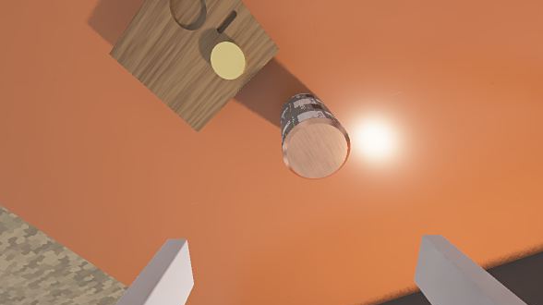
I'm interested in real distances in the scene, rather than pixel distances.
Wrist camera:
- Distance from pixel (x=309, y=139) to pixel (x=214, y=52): 12 cm
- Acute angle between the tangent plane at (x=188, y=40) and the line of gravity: 90°
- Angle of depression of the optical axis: 65°
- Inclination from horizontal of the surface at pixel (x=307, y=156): 0°
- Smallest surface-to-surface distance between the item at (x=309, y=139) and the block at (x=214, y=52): 5 cm
